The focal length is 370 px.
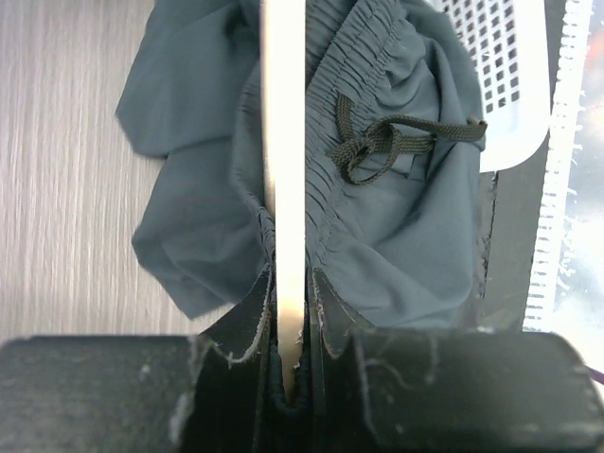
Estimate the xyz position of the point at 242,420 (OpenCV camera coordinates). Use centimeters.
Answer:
(-1.0, 3.2, 6.1)

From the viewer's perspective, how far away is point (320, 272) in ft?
0.459

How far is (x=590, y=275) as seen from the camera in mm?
355

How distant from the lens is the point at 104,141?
379 mm

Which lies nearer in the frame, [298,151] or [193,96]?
[298,151]

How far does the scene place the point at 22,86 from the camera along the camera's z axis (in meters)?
0.382

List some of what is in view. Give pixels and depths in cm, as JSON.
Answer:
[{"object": "drawstring", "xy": [378, 141], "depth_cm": 23.1}]

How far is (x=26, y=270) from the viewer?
15.12 inches

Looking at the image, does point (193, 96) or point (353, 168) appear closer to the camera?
point (353, 168)

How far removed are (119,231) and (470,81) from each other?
0.341m

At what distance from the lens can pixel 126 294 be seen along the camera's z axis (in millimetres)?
379

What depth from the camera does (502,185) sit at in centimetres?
35.7

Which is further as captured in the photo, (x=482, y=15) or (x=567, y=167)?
(x=567, y=167)

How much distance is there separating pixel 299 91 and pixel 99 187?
0.359m

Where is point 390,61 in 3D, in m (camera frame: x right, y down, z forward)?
(0.054, -0.101, 0.228)

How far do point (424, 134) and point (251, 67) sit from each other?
12.5 cm

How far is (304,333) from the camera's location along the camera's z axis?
98 mm

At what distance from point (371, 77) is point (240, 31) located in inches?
4.02
